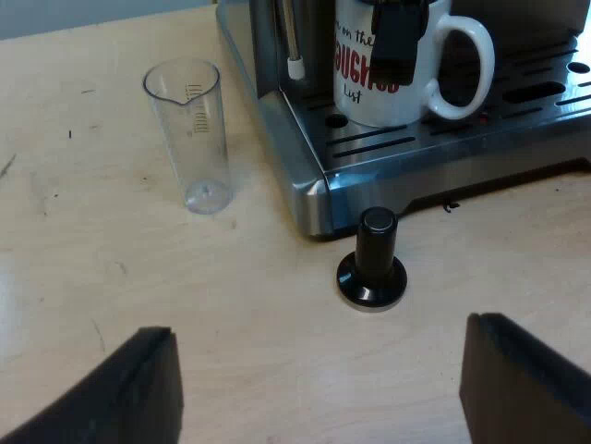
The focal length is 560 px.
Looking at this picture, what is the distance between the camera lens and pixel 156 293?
0.401 metres

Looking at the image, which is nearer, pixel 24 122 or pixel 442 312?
pixel 442 312

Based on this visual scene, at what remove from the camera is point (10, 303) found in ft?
1.304

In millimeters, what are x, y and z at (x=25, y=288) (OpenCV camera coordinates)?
(-199, 37, 406)

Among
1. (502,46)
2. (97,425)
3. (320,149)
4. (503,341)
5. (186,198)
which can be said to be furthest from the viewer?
(502,46)

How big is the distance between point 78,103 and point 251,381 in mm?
355

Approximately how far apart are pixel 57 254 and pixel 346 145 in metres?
0.233

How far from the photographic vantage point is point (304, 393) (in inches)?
13.69

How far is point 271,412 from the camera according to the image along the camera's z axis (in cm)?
34.0

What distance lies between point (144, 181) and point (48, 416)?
1.360 ft

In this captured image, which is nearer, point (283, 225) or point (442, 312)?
point (442, 312)

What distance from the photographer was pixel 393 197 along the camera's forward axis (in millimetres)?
416

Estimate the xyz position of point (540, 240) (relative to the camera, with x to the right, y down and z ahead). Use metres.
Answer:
(0.180, 0.003, 0.428)

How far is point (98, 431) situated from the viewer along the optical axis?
0.079 metres

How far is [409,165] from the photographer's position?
408 mm

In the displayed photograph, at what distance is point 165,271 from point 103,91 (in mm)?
251

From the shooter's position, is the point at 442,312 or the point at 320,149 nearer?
the point at 442,312

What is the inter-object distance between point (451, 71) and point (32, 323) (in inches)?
15.06

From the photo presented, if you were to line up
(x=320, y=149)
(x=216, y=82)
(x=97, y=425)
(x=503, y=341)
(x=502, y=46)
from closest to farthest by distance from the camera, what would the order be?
(x=97, y=425) < (x=503, y=341) < (x=216, y=82) < (x=320, y=149) < (x=502, y=46)

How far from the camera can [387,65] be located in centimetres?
25.0

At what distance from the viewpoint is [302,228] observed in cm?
41.9

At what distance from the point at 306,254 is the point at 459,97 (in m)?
0.181

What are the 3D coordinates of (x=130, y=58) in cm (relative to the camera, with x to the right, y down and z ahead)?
(-18.5, -19.1, 60.7)
